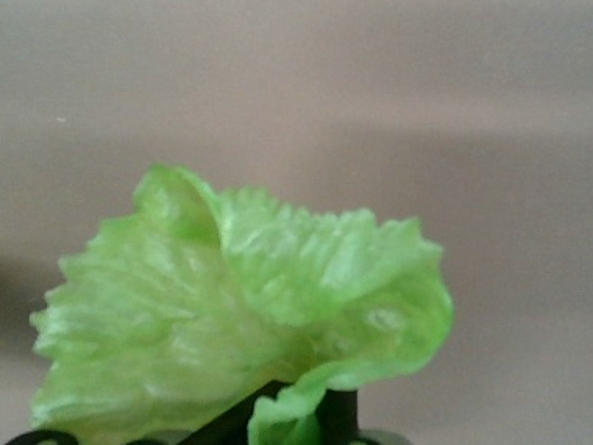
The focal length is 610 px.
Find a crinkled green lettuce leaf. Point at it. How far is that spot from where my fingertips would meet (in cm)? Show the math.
Where the fingertips would meet: pixel (309, 406), depth ≈ 16.4 cm
Crinkled green lettuce leaf: pixel (200, 297), depth ≈ 14.6 cm
Ahead = object depth − fingertip depth = 14.6 − 16.4 = -1.8 cm
Right of the fingertips ≈ -2.5 cm
Down from the fingertips ≈ -3.3 cm
Distance = √(ahead² + right² + down²) = √((-1.8)² + (-2.5)² + (-3.3)²) = 4.5 cm
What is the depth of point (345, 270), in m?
0.145
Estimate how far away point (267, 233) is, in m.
0.146
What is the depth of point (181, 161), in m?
0.215
